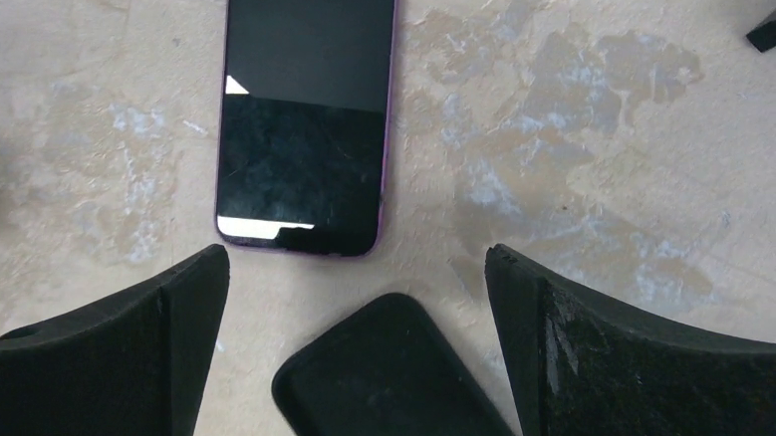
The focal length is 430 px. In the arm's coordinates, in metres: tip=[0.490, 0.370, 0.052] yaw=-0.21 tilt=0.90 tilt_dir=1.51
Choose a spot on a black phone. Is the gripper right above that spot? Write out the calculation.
Black phone: at (311, 10)
Where the gripper would land: (370, 245)
Error right in the image: about -0.025 m
Error up in the image: about 0.097 m
Image right, in the arm's axes = (cos(yaw), sin(yaw)) = (cos(-0.21), sin(-0.21)) = (0.978, -0.208)
Image up, in the arm's axes = (-sin(yaw), cos(yaw)) = (0.208, 0.978)
Move = error right * image right + error up * image up = -0.025 * (0.978, -0.208) + 0.097 * (0.208, 0.978) = (-0.004, 0.100) m
New position = tip + move = (0.490, 0.370) + (-0.004, 0.100) = (0.486, 0.470) m
Distance to move = sqrt((-0.004)^2 + 0.100^2) = 0.100 m
Lined up (within 0.02 m)? 0.100 >= 0.02, so no
